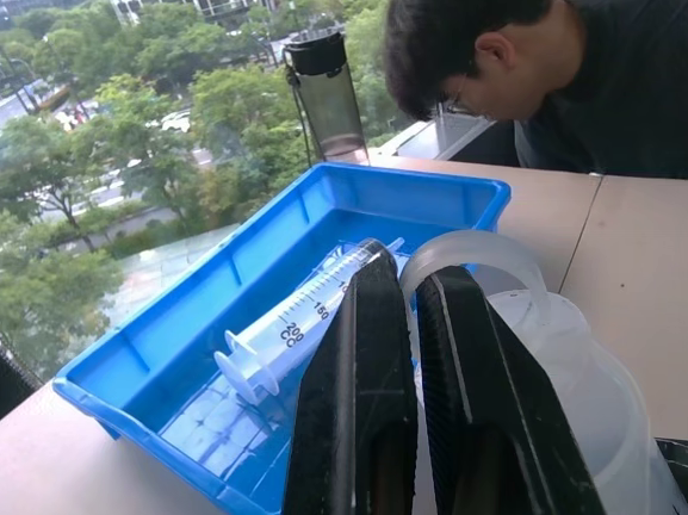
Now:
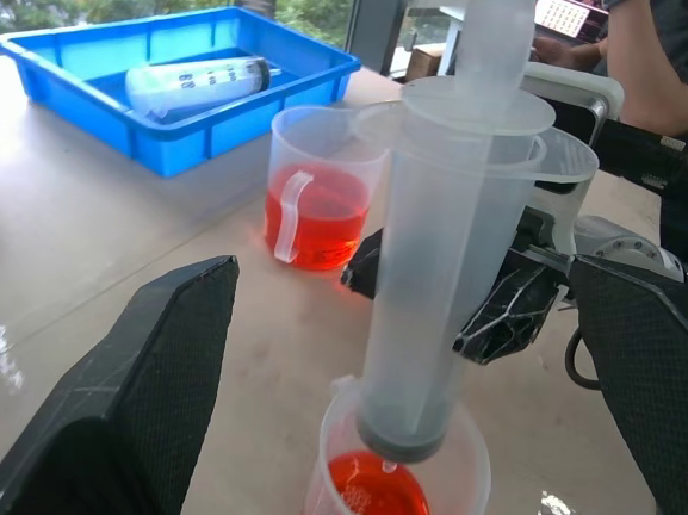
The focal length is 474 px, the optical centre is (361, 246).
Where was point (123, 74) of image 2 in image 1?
[215, 323]
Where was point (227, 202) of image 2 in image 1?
out of view
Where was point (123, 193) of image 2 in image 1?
out of view
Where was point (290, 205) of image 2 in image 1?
out of view
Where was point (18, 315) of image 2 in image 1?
out of view
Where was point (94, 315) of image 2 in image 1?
out of view
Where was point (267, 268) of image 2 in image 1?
out of view
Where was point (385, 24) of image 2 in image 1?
hidden
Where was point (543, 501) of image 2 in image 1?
out of view
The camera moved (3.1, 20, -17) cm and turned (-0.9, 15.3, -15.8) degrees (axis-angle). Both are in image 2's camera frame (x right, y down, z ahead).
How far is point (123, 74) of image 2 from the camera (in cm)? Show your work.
Match in image 1: (215, 323)
Lens distortion: small
With the camera's turn undone = (215, 323) rotated by (0.9, -15.3, 15.8) degrees = (44, 258)
Disparity in y = 258 - 74 = 184 px
Pixels from centre = 258 - 246 = 12 px
Depth = (focal length * move down - pixels from centre * move ahead) / disparity = (474 * 20 - 12 * (-17)) / 184 = (9480 - (-204)) / 184 = 9684 / 184 = 52.6 cm
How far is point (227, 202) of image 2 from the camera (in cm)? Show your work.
Match in image 1: out of view, so can't triangulate
Depth ≈ 39.3 cm
